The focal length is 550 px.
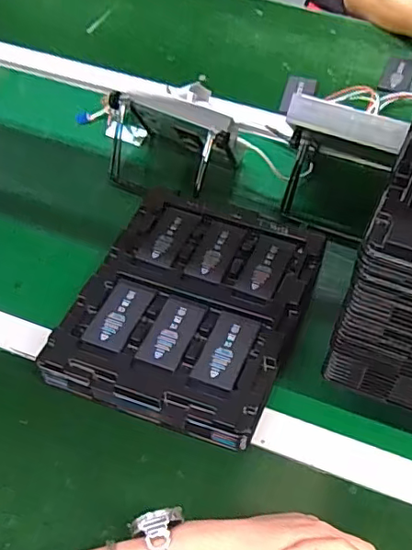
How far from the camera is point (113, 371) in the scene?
523 millimetres

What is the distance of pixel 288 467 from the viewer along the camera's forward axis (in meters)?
0.491

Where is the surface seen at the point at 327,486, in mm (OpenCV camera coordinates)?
(114, 197, 479)

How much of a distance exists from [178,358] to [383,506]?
9.31 inches

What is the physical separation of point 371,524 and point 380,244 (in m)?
0.256

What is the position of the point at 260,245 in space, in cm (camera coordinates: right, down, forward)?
(6.3, -3.0, 63.6)

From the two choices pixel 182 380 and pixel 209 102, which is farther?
pixel 209 102

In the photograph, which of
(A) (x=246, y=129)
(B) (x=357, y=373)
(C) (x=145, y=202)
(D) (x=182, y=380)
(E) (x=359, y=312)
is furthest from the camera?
(A) (x=246, y=129)

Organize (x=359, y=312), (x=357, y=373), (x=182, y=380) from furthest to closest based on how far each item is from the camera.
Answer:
(x=182, y=380) > (x=357, y=373) > (x=359, y=312)

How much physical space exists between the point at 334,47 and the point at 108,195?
49.2cm

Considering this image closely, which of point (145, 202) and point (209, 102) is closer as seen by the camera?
point (145, 202)

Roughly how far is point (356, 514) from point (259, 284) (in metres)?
0.258

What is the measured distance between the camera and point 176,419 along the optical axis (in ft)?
1.630

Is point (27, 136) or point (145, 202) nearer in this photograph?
point (145, 202)

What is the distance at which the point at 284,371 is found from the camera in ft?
1.971

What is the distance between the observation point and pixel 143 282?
0.602 m

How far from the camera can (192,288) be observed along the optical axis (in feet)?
1.962

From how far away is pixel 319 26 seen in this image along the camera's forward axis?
1.018m

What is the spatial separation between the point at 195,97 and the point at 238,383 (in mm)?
493

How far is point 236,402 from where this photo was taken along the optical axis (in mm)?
493

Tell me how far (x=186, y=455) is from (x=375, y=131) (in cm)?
41.9

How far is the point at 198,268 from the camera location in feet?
2.018

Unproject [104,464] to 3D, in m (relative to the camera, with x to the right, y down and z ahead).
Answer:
(-0.096, 0.179, 0.497)
